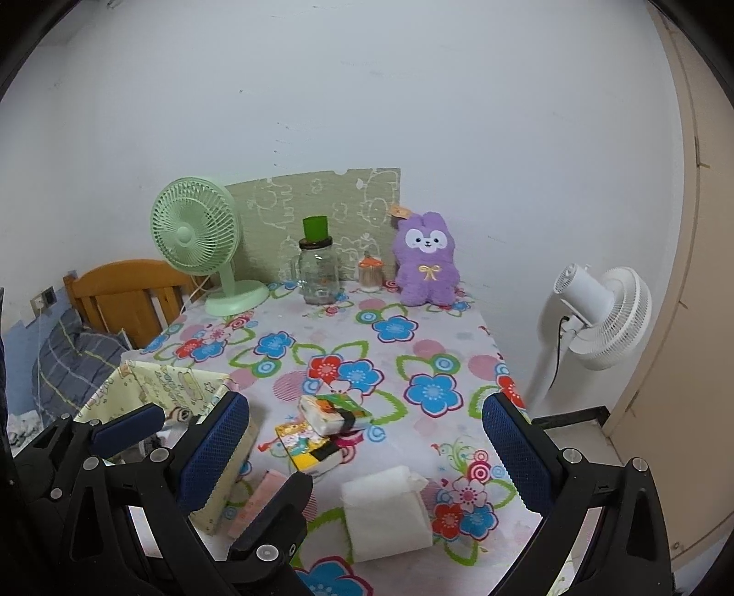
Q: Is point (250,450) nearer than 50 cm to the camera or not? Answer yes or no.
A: yes
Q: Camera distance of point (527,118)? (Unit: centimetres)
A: Depth: 48.7 cm.
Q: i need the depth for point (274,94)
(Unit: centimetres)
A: About 50.9 cm.
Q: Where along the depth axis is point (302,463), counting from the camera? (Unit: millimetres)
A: Looks like 257 mm.
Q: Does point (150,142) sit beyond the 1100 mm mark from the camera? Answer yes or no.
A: no
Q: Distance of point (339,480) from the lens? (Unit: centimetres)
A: It's roughly 26.2 cm from the lens.
